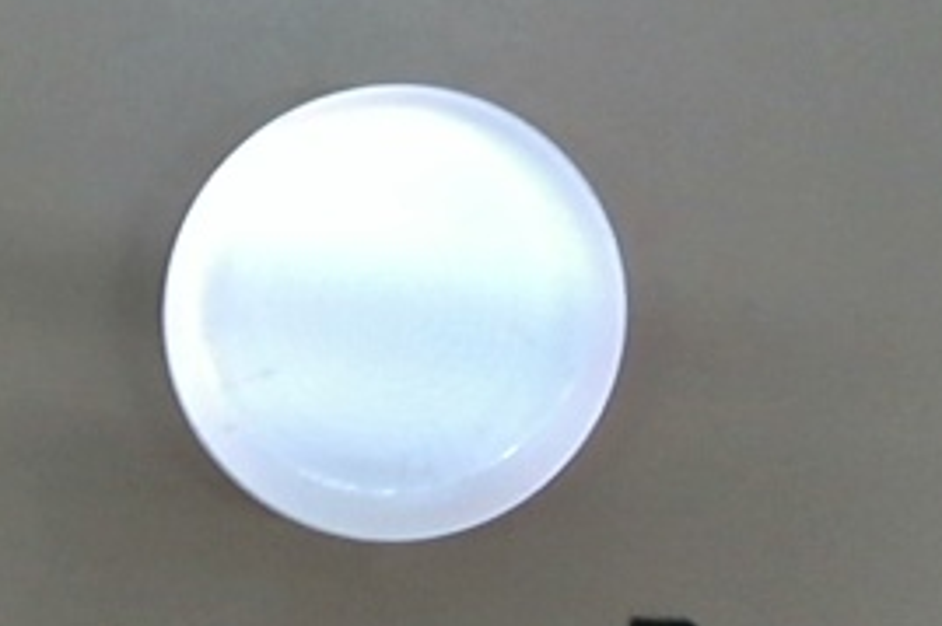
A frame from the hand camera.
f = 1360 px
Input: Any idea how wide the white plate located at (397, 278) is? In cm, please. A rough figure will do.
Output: About 19 cm, judging by the image.
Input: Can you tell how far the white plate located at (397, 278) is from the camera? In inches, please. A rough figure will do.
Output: Close to 22 in.
